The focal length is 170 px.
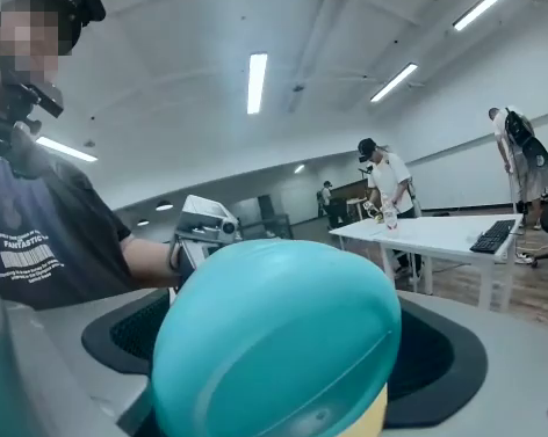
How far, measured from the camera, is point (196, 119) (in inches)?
141.77

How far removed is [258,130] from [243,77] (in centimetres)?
133.1

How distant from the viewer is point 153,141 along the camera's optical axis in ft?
11.065

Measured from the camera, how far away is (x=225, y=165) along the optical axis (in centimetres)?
391.2

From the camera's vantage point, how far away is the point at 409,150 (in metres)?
4.400

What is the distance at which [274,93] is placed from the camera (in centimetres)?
359.4

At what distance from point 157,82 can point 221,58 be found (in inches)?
54.04

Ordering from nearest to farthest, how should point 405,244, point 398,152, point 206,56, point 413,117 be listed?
1. point 405,244
2. point 206,56
3. point 413,117
4. point 398,152

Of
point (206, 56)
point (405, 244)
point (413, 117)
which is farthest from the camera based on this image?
point (413, 117)

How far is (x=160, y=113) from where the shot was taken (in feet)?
10.748

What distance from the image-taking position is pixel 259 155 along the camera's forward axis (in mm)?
4124

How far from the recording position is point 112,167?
314.7 centimetres

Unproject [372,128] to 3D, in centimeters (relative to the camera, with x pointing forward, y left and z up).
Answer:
(483.0, -318.8, 287.7)

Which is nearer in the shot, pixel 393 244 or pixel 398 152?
pixel 393 244

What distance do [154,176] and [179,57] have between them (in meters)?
2.539

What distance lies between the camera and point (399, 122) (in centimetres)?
429.7

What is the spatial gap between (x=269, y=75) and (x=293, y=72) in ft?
1.661

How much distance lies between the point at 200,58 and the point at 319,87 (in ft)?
9.176

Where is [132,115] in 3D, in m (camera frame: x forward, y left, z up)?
(2.941, 3.218, 2.313)

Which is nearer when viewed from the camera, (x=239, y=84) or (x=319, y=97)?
(x=239, y=84)

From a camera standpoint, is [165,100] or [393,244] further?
[165,100]

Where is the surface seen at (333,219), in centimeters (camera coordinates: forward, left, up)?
(504.0, -176.1, -4.6)

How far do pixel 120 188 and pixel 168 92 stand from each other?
8.022 feet
